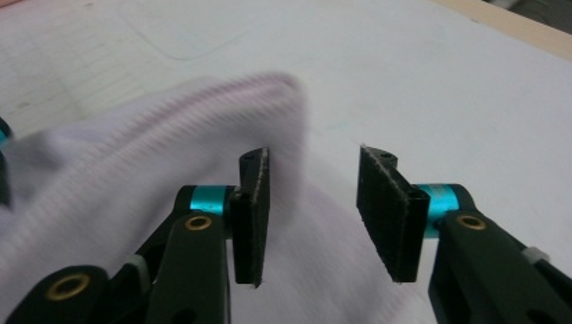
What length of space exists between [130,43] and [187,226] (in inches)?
10.52

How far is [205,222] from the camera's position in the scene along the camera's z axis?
70 millimetres

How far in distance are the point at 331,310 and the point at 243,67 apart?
0.190 m

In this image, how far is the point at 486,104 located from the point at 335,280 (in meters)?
0.167

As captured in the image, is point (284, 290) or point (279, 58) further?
point (279, 58)

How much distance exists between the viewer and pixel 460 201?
7.6cm

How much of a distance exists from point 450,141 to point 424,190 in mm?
139

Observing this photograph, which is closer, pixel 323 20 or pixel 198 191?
pixel 198 191

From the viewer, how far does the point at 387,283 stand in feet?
0.496

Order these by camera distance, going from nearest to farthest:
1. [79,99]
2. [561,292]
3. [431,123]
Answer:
[561,292]
[431,123]
[79,99]

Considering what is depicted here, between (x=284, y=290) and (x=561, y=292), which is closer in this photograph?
(x=561, y=292)

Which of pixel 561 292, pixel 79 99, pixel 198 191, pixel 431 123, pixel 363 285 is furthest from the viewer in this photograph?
pixel 79 99

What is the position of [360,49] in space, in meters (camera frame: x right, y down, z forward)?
(0.063, -0.096, 0.254)

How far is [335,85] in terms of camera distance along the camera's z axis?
231 mm

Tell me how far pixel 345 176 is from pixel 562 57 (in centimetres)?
21.2

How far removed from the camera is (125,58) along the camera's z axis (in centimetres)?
26.1

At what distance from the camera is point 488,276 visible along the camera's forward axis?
0.172 feet

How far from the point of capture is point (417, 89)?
0.738 ft

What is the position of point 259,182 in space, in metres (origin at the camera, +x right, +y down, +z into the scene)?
(-0.007, 0.005, 0.081)

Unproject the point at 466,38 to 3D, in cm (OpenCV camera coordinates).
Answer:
(15.4, -10.6, 25.7)

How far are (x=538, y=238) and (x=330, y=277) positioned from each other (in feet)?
0.373

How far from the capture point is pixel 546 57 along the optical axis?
0.239 m

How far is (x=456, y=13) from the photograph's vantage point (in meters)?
0.278
